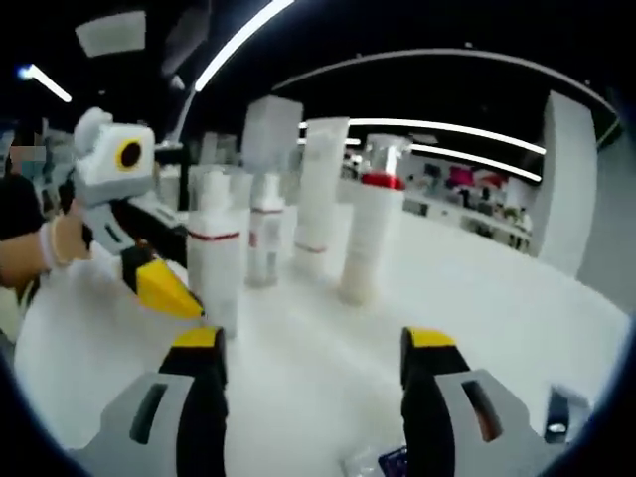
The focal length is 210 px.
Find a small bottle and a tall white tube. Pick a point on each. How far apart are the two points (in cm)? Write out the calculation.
Small bottle: at (268, 204), depth ≈ 19.1 cm
Tall white tube: at (323, 156), depth ≈ 21.4 cm
Difference in the image plane ≈ 7.6 cm
Depth difference = 21.4 - 19.1 = 2.3 cm
Distance = √(difference in the image plane² + depth difference²) = √(7.6² + 2.3²) = 7.9 cm
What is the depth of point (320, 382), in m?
0.126
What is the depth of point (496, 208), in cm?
284.6
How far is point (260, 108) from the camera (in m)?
3.576
